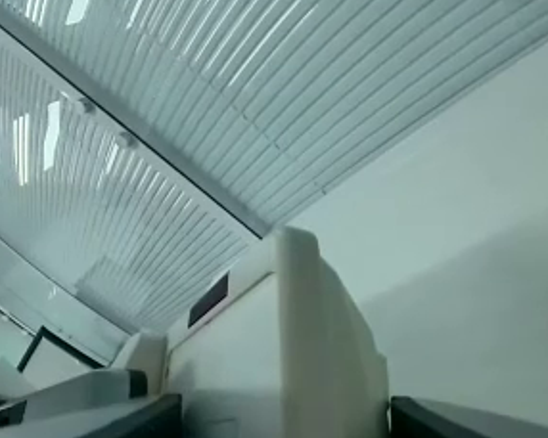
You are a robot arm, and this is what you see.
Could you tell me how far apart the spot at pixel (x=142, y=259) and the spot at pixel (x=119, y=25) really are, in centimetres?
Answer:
Approx. 60 cm.
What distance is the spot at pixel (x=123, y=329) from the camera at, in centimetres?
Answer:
Approx. 132 cm.
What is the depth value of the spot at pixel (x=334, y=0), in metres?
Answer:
Approx. 0.31 m.
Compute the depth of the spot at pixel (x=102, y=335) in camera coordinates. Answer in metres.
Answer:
Approx. 1.56 m.
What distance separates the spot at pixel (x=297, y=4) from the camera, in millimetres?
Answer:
Approx. 326 mm.
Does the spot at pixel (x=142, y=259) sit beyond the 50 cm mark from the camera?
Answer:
Yes.
